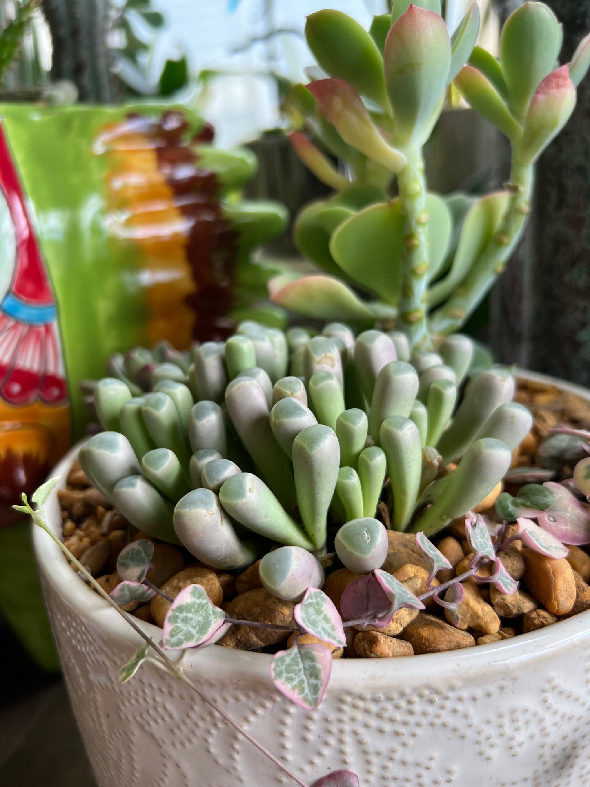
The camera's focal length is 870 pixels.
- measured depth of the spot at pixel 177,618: 15.5 centimeters
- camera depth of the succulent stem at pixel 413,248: 21.8 centimeters
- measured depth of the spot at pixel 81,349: 26.8 centimeters
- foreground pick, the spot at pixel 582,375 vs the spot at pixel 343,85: the spot at pixel 343,85
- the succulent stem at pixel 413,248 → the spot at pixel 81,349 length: 11.0 centimeters
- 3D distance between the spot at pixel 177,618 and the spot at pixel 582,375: 17.8 centimeters
